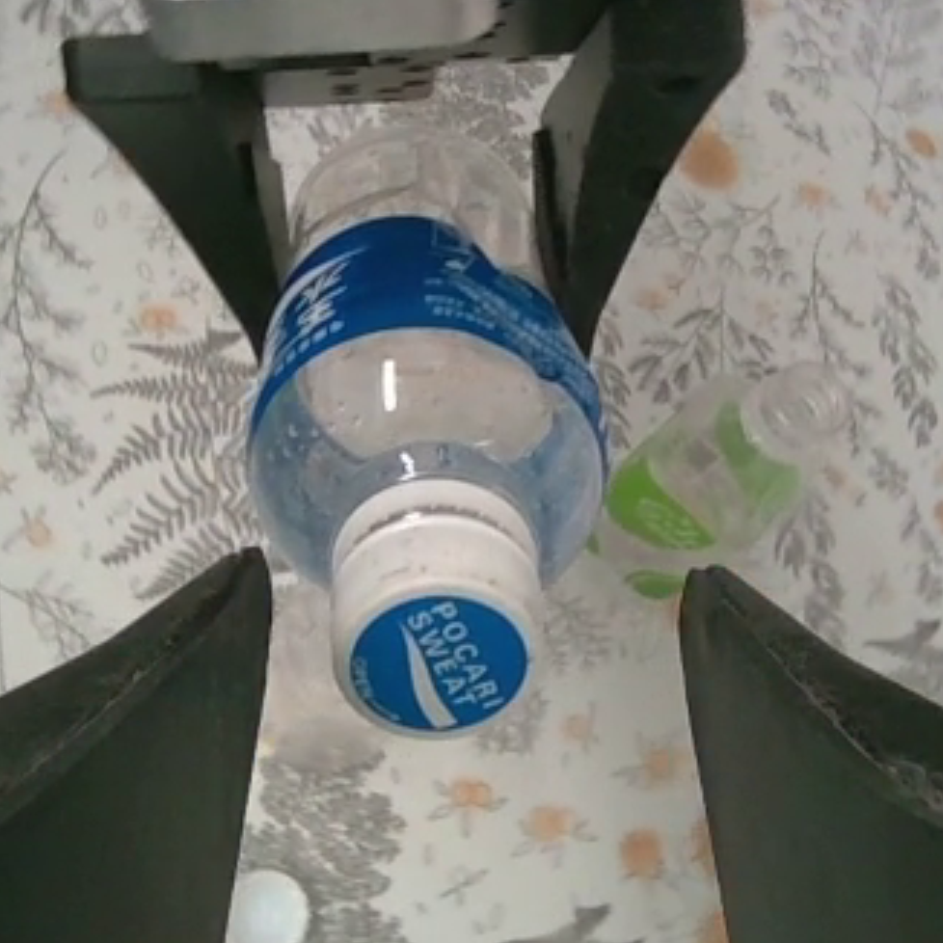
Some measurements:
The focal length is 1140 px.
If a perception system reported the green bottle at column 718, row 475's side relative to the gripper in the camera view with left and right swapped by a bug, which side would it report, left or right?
left

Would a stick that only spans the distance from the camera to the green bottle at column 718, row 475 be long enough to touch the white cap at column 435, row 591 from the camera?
yes

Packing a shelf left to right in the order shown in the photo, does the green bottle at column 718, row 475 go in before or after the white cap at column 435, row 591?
after

